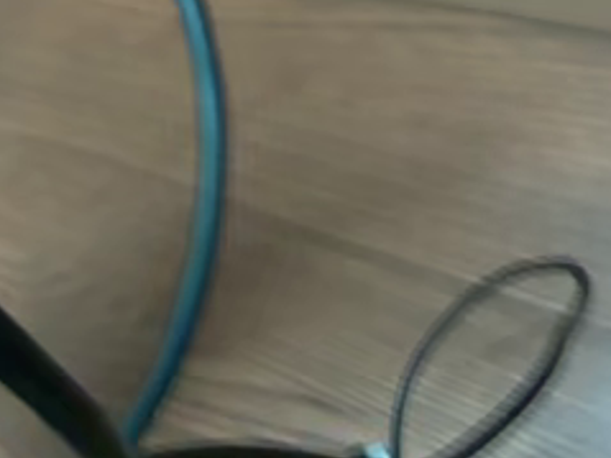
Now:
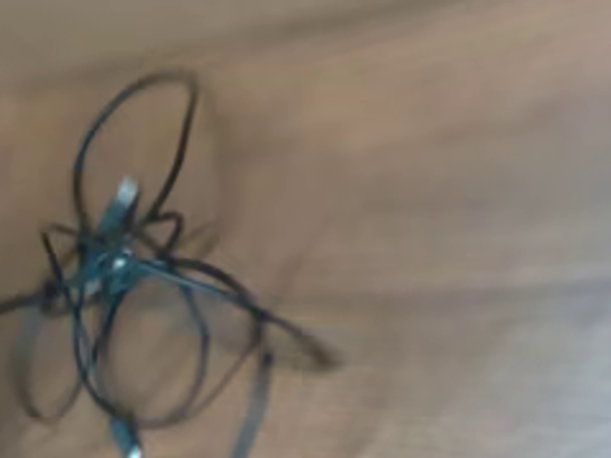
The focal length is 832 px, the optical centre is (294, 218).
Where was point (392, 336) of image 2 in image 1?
[564, 359]
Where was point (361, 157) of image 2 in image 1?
[582, 178]
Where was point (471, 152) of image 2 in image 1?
out of view
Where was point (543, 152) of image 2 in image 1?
out of view
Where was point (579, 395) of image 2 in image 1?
out of view
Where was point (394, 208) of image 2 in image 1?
[603, 239]
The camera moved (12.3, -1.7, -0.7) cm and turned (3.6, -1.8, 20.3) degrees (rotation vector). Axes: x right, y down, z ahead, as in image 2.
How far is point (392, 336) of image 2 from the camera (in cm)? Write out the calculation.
Match in image 1: (564, 359)
Lens distortion: small
Corrected for the turn = (564, 359) rotated by (-3.6, 1.8, -20.3) degrees = (638, 304)
Shift in x = 638 - 392 = 246 px
Pixels from centre = 638 - 294 = 344 px
Depth = (focal length · move right - pixels from centre · move ahead) / shift = (832 · 12.3 - 344 · (-0.7)) / 246 = (10233.6 - (-240.8)) / 246 = 10474.4 / 246 = 42.6 cm
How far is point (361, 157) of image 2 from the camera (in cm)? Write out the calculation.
Match in image 1: (582, 178)
Lens distortion: small
Corrected for the turn = (582, 178) rotated by (-3.6, 1.8, -20.3) degrees = (587, 126)
Shift in x = 587 - 361 = 226 px
Pixels from centre = 587 - 294 = 293 px
Depth = (focal length · move right - pixels from centre · move ahead) / shift = (832 · 12.3 - 293 · (-0.7)) / 226 = (10233.6 - (-205.1)) / 226 = 10438.7 / 226 = 46.2 cm
